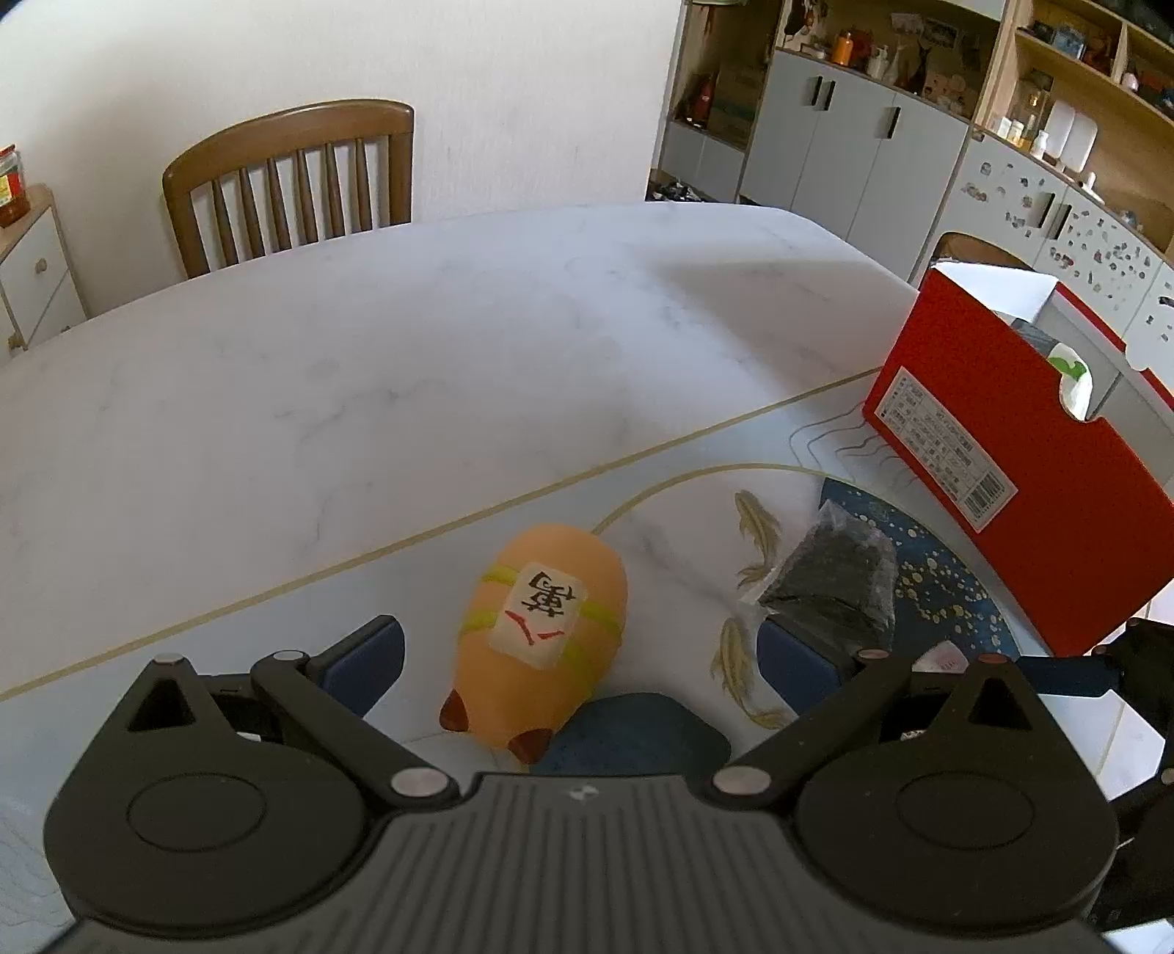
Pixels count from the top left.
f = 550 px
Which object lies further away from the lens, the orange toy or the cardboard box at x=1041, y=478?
cardboard box
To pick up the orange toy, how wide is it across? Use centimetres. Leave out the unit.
4.5
